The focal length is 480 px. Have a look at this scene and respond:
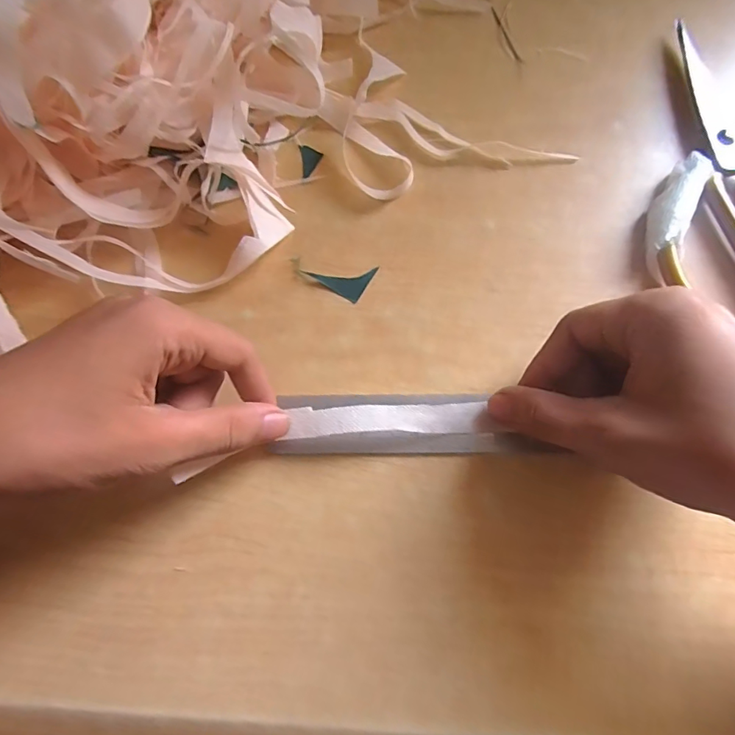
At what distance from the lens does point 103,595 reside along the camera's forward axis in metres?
0.223

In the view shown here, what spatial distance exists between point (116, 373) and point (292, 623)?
135mm

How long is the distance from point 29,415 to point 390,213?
198 mm

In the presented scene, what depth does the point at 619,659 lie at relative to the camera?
211 mm

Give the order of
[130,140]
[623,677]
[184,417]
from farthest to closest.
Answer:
[130,140] > [623,677] > [184,417]

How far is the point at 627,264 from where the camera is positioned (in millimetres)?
256

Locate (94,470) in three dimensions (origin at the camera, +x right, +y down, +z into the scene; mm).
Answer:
(-93, 35, 163)

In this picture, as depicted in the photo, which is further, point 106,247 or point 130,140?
point 106,247

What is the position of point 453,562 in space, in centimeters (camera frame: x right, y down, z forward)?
(4.0, 9.1, 22.4)

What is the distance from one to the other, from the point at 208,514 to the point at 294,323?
0.104 metres

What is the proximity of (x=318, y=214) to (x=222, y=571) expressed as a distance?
193 mm

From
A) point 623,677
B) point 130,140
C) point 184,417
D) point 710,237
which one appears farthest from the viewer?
point 710,237

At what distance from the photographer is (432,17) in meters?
0.305

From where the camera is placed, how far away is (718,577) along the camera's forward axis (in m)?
0.217

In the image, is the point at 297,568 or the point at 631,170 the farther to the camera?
the point at 631,170

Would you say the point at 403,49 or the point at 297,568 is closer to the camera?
the point at 297,568

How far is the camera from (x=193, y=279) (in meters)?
0.265

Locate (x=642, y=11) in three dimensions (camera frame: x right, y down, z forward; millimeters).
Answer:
(173, -223, 301)

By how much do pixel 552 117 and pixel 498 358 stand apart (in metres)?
0.155

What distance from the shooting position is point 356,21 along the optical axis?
0.301 meters

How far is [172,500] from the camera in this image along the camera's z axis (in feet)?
0.765

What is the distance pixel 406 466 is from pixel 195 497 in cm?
10.4

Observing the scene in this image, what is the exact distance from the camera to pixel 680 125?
27.6 cm
